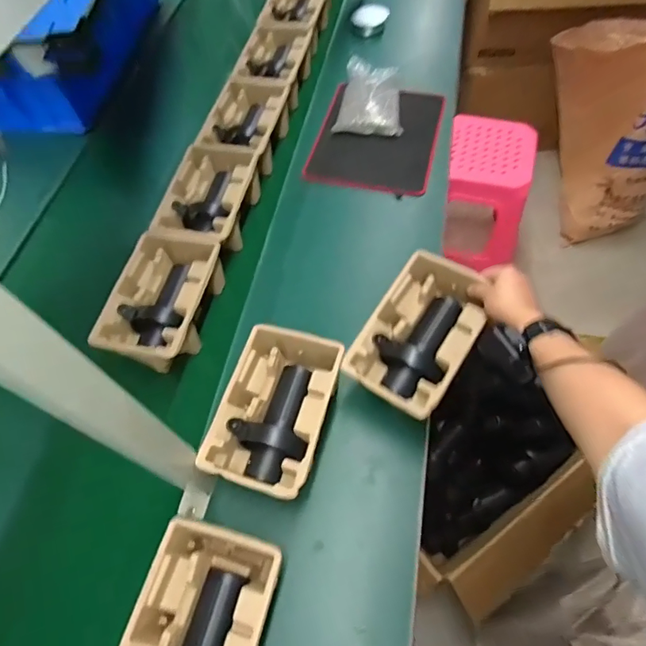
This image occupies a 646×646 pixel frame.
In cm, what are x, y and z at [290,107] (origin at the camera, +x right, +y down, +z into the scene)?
(-7.5, -48.9, 103.5)

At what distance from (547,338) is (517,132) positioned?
1082 mm

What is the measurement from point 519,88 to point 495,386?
1.12 m

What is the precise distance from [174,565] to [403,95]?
999 mm

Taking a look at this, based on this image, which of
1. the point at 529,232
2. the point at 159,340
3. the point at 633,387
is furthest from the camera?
the point at 529,232

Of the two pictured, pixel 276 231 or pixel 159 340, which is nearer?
pixel 159 340

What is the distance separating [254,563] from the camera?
0.61 meters

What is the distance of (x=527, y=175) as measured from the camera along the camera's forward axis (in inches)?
49.87

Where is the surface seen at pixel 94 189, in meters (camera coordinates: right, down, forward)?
(-0.546, -0.320, 1.091)

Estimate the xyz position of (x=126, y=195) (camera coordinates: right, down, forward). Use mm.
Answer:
(-509, -330, 1181)

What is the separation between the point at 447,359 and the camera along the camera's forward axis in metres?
0.63

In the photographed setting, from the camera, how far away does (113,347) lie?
0.70m

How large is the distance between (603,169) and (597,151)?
65 millimetres

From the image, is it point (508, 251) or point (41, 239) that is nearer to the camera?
point (41, 239)

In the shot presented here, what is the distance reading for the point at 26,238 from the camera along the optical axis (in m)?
0.94

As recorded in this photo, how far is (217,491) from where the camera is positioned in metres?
0.68

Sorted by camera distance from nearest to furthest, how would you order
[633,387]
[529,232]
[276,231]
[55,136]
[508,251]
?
[633,387]
[276,231]
[55,136]
[508,251]
[529,232]

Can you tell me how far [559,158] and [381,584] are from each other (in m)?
1.67

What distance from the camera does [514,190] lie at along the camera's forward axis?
49.74 inches

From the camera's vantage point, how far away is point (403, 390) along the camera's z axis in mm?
644

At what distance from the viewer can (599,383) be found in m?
0.40

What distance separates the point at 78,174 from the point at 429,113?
817mm

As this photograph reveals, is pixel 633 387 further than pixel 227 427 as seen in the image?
No
